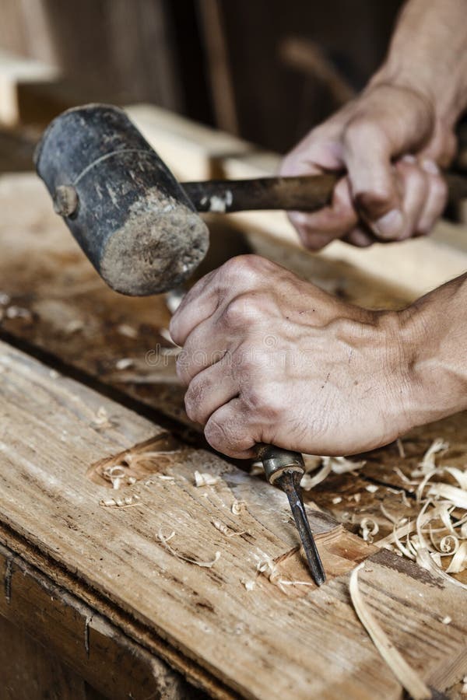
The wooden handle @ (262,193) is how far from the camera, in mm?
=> 751 millimetres
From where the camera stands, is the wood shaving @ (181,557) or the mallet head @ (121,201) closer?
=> the wood shaving
